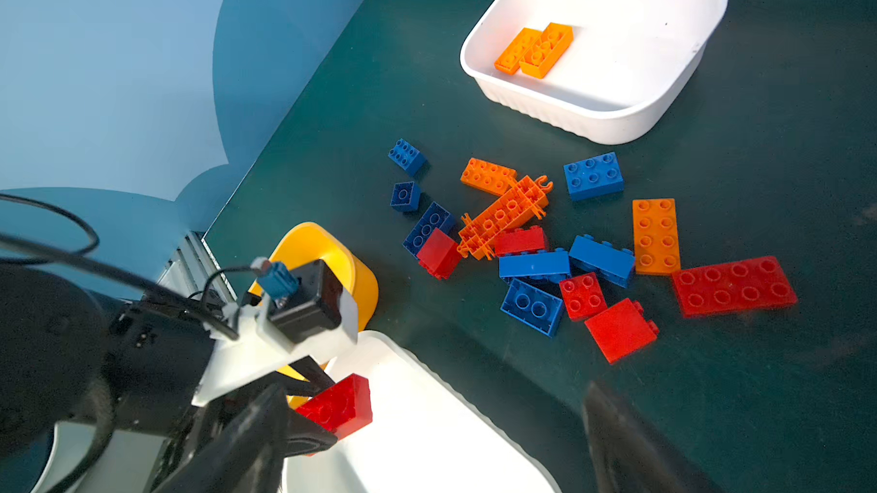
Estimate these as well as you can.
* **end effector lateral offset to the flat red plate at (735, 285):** Right: 9 inches.
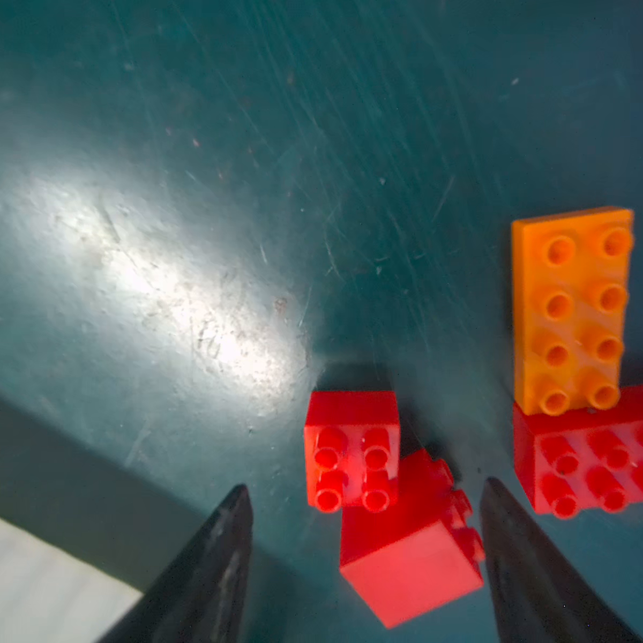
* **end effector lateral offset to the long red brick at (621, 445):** Right: 3 inches.
